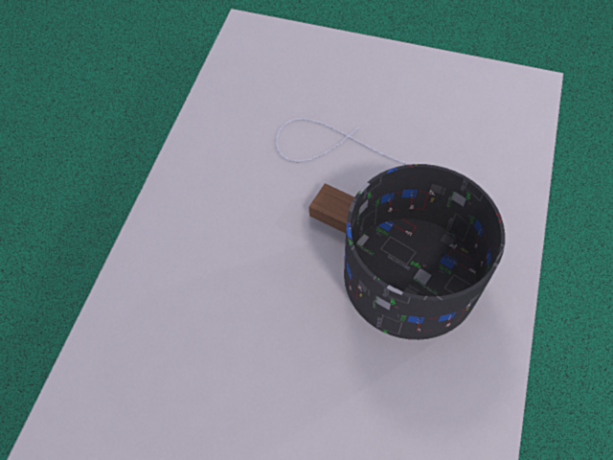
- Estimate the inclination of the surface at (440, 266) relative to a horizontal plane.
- about 0 deg
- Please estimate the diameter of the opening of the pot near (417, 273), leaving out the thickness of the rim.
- about 16.9cm
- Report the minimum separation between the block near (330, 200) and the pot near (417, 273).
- about 0.6cm
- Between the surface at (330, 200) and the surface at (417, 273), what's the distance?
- about 14.9cm
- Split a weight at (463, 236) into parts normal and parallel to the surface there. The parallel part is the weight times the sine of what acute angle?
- about 88 deg
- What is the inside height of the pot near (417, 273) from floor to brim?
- about 11.7cm
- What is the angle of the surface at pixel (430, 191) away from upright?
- about 1 deg
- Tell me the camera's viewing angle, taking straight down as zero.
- about 30 deg
